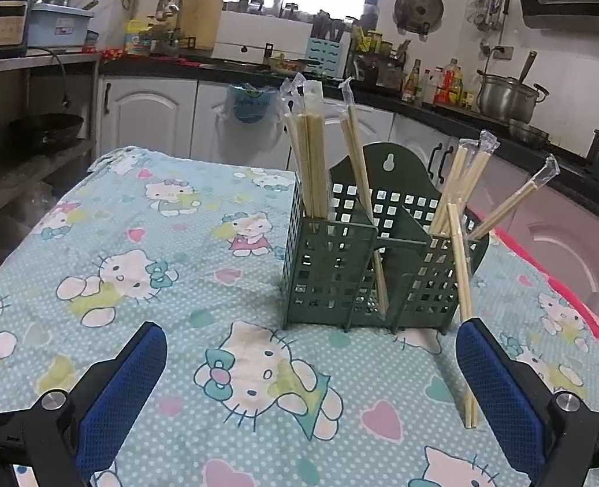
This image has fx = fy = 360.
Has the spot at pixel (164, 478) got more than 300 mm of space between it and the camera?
no
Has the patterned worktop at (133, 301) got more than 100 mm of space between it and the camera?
yes
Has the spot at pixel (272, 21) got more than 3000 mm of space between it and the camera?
no
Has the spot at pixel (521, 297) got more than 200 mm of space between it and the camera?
yes
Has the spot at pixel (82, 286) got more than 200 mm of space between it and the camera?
yes
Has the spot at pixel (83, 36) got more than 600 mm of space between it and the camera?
yes
